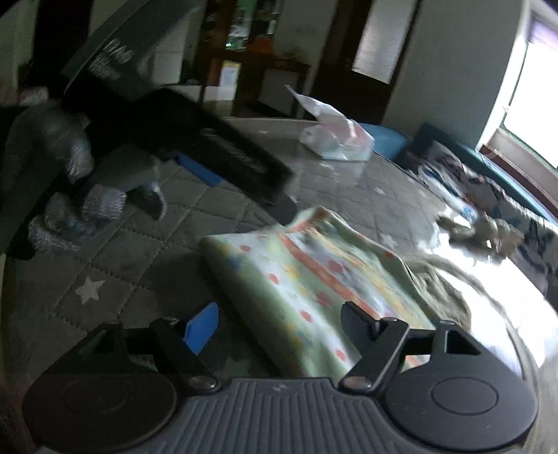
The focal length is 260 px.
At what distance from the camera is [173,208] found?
0.262 metres

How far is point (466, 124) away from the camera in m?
1.383

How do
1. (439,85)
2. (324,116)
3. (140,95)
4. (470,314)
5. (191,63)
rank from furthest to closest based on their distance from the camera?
(191,63)
(439,85)
(324,116)
(470,314)
(140,95)

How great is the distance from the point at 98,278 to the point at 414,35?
90.32 inches

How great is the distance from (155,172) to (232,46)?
16.047 ft

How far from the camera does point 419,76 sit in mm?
1535

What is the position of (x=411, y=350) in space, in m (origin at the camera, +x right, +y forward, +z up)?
(0.045, 0.075, -0.041)

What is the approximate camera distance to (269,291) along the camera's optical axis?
0.178 m

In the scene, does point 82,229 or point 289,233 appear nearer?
point 82,229

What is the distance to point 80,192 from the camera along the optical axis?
117 mm

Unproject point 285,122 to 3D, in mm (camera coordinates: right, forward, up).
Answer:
(15, 599, 250)

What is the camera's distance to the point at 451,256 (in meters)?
0.324

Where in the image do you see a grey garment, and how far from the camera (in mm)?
(450, 290), 250 mm

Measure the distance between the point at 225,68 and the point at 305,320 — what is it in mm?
4826

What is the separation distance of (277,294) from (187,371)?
12.2 centimetres

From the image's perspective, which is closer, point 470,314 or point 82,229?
point 82,229

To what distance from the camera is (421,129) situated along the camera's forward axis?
1.563 metres

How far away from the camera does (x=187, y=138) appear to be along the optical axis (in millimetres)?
124
